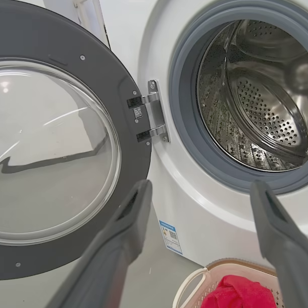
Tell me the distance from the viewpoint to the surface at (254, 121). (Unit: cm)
71.1

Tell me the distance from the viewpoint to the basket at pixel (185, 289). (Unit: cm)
48.4

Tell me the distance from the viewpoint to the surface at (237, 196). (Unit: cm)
49.6

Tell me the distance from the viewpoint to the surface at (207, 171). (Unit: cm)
52.6

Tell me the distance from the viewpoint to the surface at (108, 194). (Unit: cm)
51.8

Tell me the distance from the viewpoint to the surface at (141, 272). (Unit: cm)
73.6

